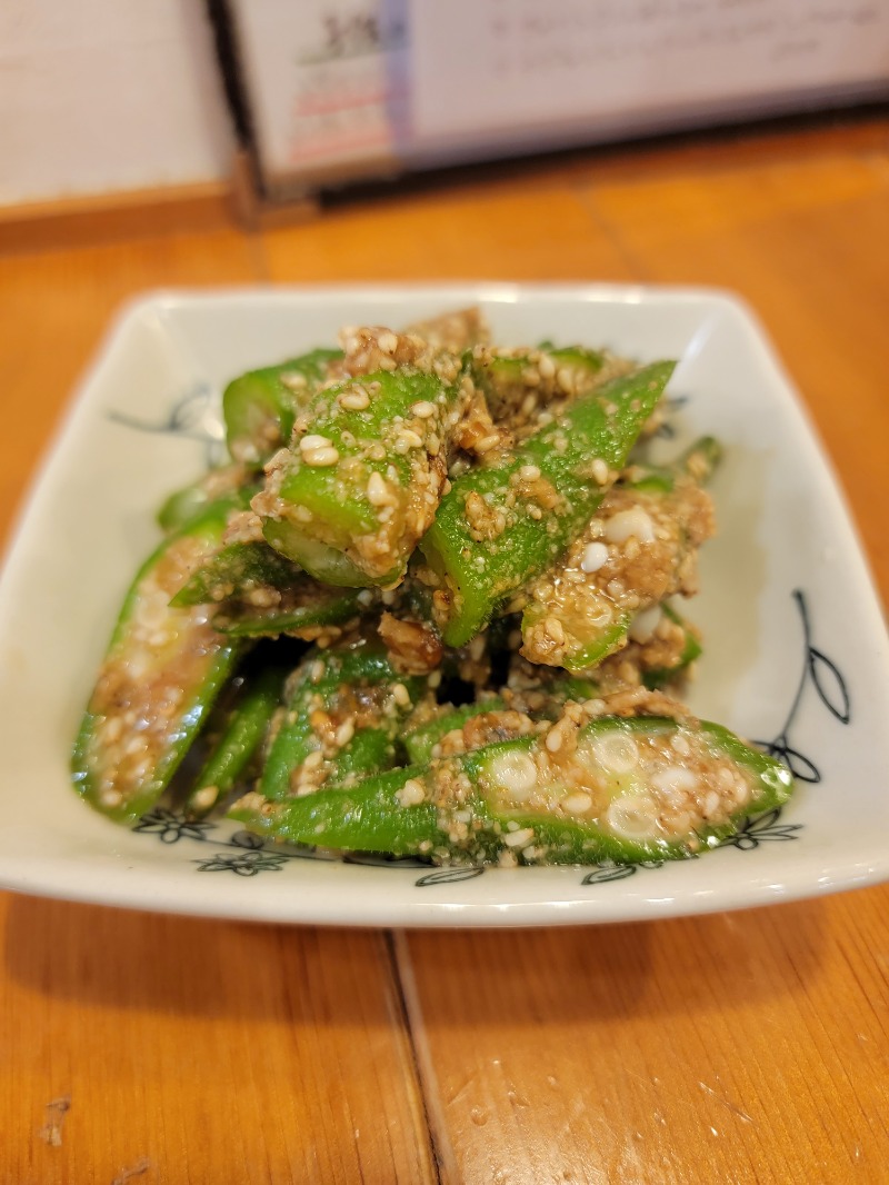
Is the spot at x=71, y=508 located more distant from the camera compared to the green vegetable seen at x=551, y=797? Yes.
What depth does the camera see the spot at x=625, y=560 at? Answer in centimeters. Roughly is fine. About 11 cm.
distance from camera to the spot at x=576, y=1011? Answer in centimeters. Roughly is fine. About 11 cm.
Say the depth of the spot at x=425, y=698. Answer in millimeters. About 114 mm.
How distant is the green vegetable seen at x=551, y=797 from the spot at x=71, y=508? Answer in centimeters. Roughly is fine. About 7 cm.
